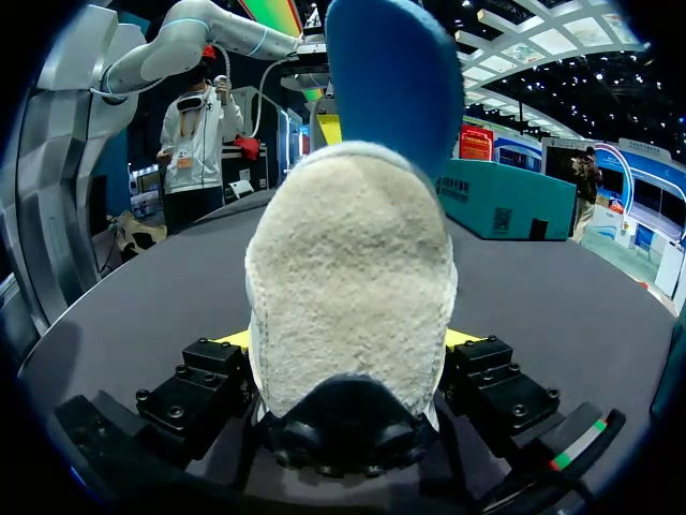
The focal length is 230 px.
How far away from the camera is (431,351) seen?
0.195ft

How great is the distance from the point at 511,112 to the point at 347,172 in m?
8.147

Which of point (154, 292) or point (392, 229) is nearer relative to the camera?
point (392, 229)

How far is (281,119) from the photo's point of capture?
179.98 inches

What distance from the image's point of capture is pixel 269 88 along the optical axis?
399.0cm

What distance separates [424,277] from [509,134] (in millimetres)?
7791

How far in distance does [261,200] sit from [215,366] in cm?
71.0

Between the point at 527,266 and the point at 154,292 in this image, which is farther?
the point at 527,266

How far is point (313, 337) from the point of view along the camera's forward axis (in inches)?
2.26

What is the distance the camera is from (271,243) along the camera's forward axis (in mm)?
61

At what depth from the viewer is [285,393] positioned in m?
0.056

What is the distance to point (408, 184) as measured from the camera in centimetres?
6.2

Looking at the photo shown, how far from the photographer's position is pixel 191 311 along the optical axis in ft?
0.551

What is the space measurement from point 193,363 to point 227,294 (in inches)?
6.04

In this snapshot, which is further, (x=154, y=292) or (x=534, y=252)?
(x=534, y=252)

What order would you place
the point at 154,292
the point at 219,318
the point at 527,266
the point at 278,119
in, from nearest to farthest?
1. the point at 219,318
2. the point at 154,292
3. the point at 527,266
4. the point at 278,119

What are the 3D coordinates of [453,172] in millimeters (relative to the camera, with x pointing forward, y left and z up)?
(468, -244, 172)

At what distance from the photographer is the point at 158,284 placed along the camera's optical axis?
202 mm

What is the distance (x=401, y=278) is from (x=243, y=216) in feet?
1.712

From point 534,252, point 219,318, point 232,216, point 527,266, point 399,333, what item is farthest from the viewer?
point 232,216

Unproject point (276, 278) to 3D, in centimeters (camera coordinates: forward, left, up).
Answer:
(6.1, 2.0, -0.9)

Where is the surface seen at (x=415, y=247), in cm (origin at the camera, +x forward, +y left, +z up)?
(6.1, -1.8, 0.0)

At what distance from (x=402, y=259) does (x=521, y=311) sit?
19.7 centimetres
